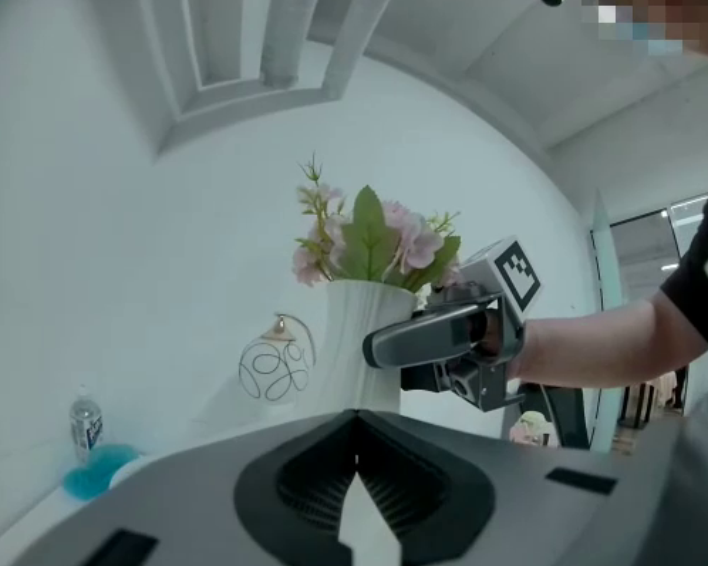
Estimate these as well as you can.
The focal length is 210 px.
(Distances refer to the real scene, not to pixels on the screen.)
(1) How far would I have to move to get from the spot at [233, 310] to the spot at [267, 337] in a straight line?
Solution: 7.2 in
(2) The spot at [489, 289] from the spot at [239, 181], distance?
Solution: 25.2 in
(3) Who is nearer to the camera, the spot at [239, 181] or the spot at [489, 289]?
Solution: the spot at [489, 289]
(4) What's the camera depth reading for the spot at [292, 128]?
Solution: 24.6 in
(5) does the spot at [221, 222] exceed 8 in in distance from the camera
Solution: yes
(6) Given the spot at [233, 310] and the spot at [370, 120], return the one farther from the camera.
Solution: the spot at [370, 120]
